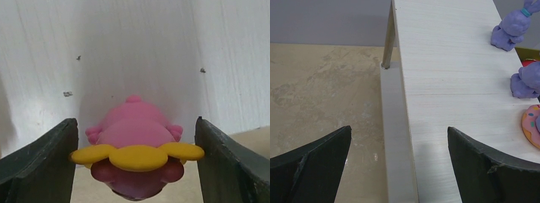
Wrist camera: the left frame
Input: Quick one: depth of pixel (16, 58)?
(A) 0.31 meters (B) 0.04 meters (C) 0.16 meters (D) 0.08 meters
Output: (C)
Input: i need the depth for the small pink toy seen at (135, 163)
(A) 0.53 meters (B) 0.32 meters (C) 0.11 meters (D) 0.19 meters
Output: (C)
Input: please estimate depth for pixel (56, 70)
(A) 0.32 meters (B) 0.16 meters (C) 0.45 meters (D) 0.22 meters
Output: (B)
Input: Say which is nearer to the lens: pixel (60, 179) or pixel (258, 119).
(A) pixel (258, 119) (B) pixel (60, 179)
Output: (B)
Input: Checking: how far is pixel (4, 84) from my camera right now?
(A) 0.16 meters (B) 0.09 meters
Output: (A)
